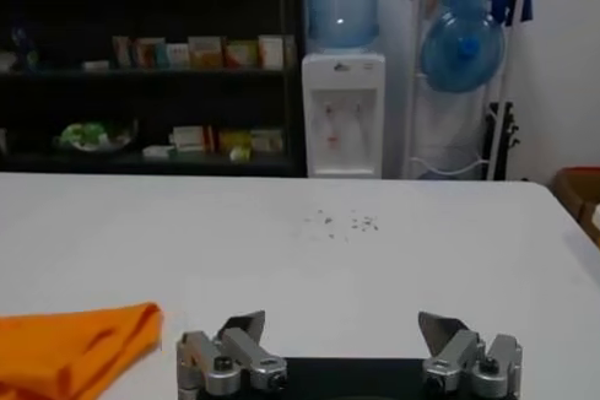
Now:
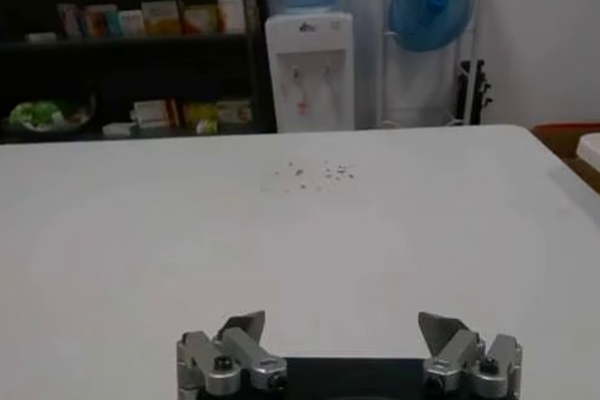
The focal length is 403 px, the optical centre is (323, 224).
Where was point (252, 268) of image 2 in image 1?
[281, 316]
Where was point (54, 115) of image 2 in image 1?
[100, 137]
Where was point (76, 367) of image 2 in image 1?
[127, 399]
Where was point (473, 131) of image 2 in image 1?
[497, 188]
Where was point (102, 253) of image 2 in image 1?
[149, 291]
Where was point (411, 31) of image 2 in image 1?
[442, 73]
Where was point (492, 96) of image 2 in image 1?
[519, 138]
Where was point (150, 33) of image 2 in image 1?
[194, 65]
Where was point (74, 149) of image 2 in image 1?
[123, 182]
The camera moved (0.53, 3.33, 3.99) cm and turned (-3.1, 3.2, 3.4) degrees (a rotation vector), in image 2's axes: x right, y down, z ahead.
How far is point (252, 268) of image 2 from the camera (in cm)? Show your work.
In image 1: (281, 316)
Lens distortion: small
With the camera's turn undone = (281, 316) rotated by (3.1, -3.2, -3.4) degrees = (264, 297)
Parallax in y = 297 - 268 = 29 px
Pixels from centre = 297 - 224 = 73 px
Depth = (focal length * move down - pixels from centre * move ahead) / parallax = (403 * 3.33 - 73 * 3.99) / 29 = (1341.99 - 291.27) / 29 = 1050.72 / 29 = 36.2 cm
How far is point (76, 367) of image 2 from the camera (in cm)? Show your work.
In image 1: (127, 399)
Lens distortion: small
With the camera's turn undone = (127, 399) rotated by (3.1, -3.2, -3.4) degrees = (114, 390)
Parallax in x = 114 - 76 = 38 px
Pixels from centre = 114 - 323 = -209 px
Depth = (focal length * move right - pixels from centre * move ahead) / parallax = (403 * 0.53 - (-209) * 3.99) / 38 = (213.59 - (-833.91)) / 38 = 1047.5 / 38 = 27.6 cm
